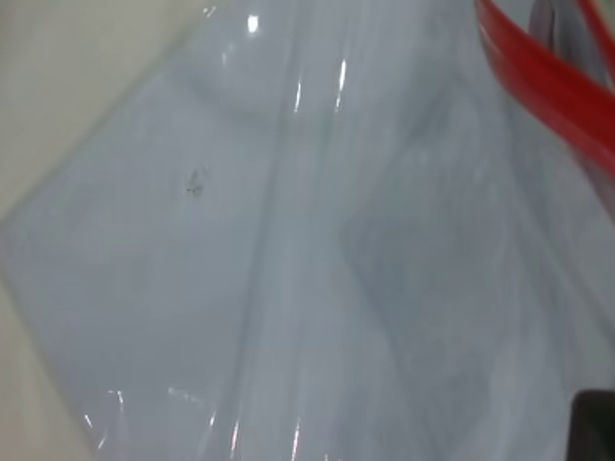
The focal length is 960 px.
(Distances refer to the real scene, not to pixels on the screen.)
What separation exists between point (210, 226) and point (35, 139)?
97mm

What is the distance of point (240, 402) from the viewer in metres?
0.307

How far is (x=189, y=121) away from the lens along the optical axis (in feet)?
1.140

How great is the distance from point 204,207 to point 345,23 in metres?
0.080

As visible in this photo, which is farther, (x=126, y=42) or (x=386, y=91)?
(x=126, y=42)

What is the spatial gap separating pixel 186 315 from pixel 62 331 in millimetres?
54

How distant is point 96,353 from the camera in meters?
0.341

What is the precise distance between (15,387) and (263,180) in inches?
4.76

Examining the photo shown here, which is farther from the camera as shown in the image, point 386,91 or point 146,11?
point 146,11

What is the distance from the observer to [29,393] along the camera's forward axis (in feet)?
1.146

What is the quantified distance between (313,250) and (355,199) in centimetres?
2.1

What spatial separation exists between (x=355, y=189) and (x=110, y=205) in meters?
0.099

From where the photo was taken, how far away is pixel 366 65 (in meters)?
0.319

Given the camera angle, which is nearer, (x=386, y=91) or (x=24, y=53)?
(x=386, y=91)

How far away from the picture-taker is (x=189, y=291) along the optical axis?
1.078 feet

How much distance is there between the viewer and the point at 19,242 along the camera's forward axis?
0.370 meters

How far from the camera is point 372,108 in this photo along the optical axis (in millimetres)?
314

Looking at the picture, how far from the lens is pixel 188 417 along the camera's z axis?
0.315 metres

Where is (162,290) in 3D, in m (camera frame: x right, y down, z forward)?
(-0.050, 0.021, 0.334)

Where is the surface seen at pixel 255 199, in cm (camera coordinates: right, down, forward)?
(-1.8, -1.0, 32.5)

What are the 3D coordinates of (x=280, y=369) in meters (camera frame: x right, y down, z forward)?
(-0.008, 0.044, 0.304)
